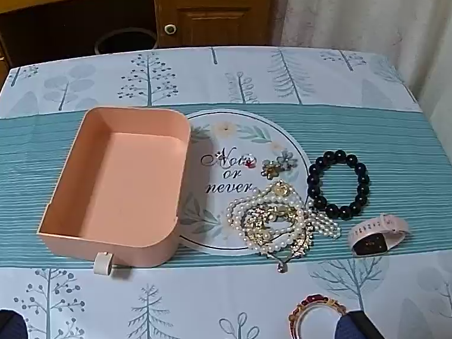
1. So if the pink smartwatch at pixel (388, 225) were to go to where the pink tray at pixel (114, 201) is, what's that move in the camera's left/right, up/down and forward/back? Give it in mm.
Left by 277 mm / up by 25 mm / forward by 88 mm.
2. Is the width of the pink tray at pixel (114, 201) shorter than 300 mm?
Yes.
